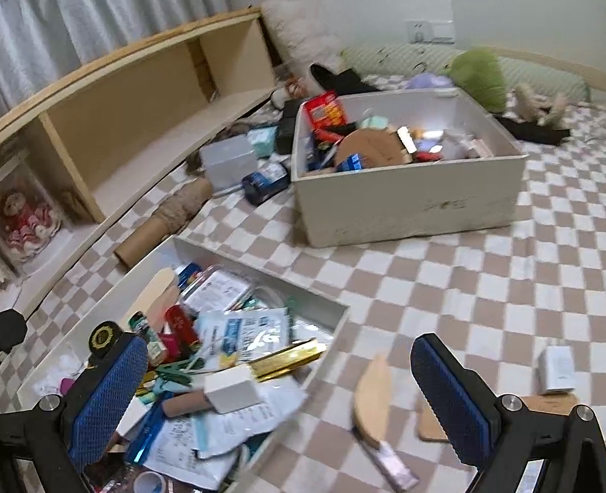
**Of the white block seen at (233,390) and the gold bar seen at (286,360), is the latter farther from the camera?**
Yes

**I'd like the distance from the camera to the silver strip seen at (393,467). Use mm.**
Approximately 200 millimetres

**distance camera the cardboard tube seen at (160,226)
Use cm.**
Approximately 44.9 centimetres

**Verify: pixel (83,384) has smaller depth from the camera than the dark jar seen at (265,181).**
Yes

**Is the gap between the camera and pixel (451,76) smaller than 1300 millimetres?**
Yes

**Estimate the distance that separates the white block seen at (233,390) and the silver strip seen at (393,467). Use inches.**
Approximately 5.8 inches

